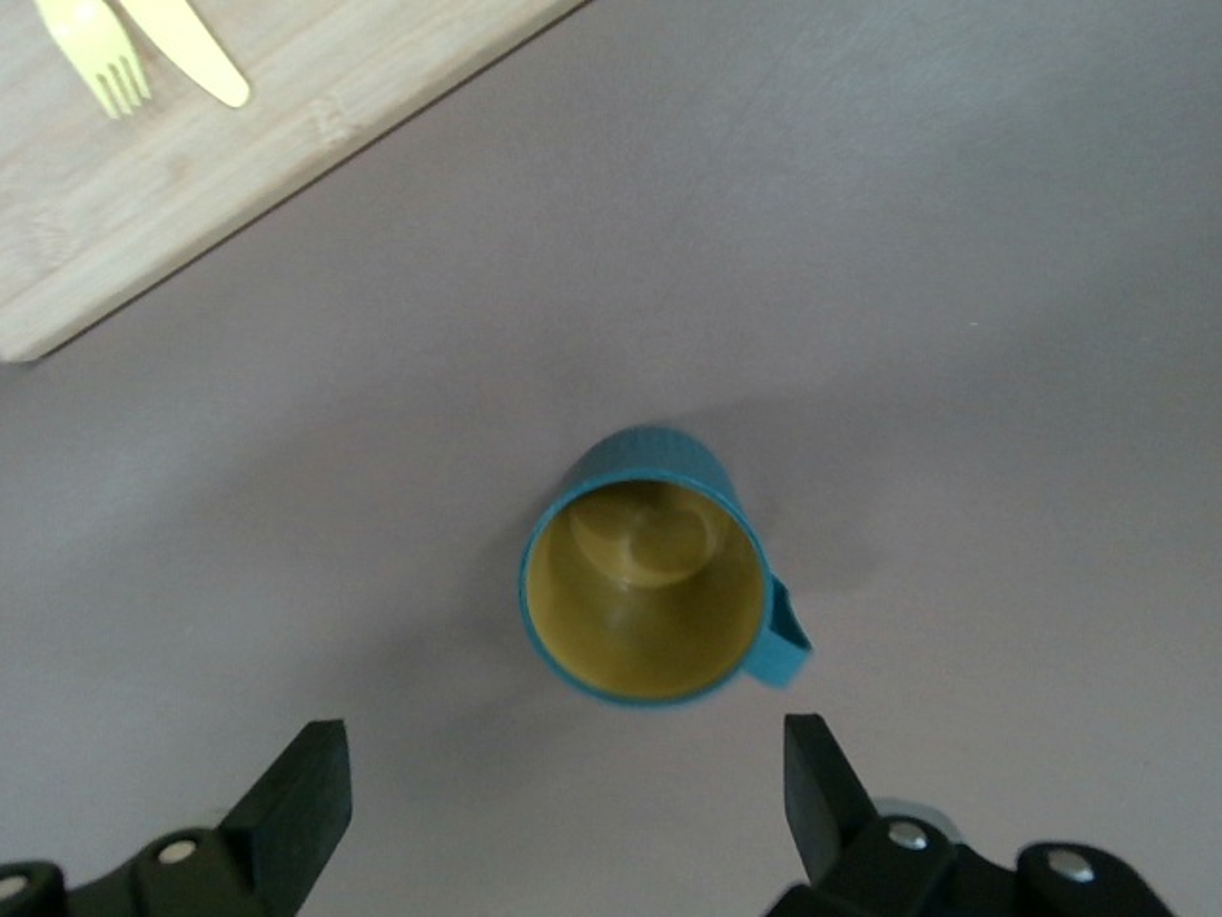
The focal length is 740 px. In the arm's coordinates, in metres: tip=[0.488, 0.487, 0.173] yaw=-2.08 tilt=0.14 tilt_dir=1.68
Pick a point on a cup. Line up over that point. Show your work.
Cup: at (652, 597)
Going straight down, the gripper lands at: (631, 522)
Offset right in the picture ≈ 0.009 m
Offset up in the picture ≈ -0.031 m
Picture right, in the arm's axes = (cos(yaw), sin(yaw)) = (cos(-2.08), sin(-2.08)) = (-0.487, -0.873)
Picture up, in the arm's axes = (-sin(yaw), cos(yaw)) = (0.873, -0.487)
Move = offset right × picture right + offset up × picture up = 0.009 × (-0.487, -0.873) + (-0.031) × (0.873, -0.487) = (-0.031, 0.007) m
Target = tip + move = (0.488, 0.487) + (-0.031, 0.007) = (0.457, 0.494) m
Distance to move = √((-0.031)² + 0.007²) = 0.032 m
Already lined up (within 0.02 m)? 0.032 ≥ 0.02, so no
